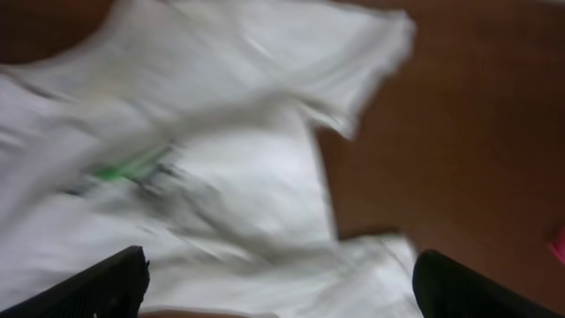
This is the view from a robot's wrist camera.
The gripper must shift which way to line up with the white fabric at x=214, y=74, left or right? left
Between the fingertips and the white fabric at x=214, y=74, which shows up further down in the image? the fingertips
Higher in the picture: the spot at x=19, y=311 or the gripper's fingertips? the gripper's fingertips
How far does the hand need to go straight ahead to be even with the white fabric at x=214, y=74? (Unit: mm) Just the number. 288
